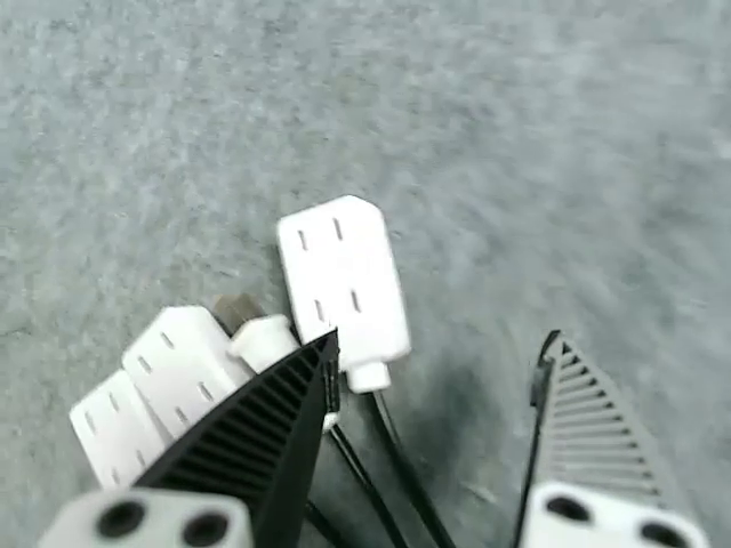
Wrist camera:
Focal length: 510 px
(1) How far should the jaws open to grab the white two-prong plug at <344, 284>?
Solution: approx. 33 mm
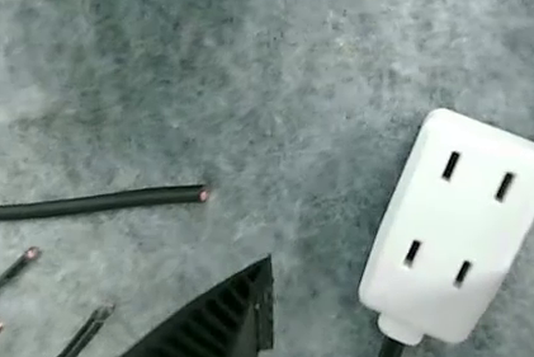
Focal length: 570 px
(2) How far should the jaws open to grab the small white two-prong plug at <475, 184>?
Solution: approx. 29 mm
